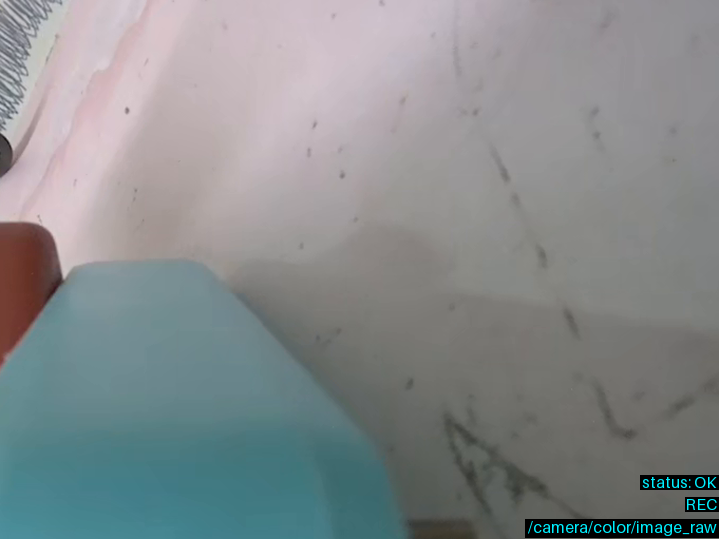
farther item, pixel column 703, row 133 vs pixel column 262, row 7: pixel column 262, row 7
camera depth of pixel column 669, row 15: 10.6 centimeters
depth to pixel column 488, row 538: 10.8 centimeters
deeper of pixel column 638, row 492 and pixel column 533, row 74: pixel column 533, row 74
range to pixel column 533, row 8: 12.1 centimeters
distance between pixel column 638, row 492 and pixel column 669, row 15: 5.5 centimeters
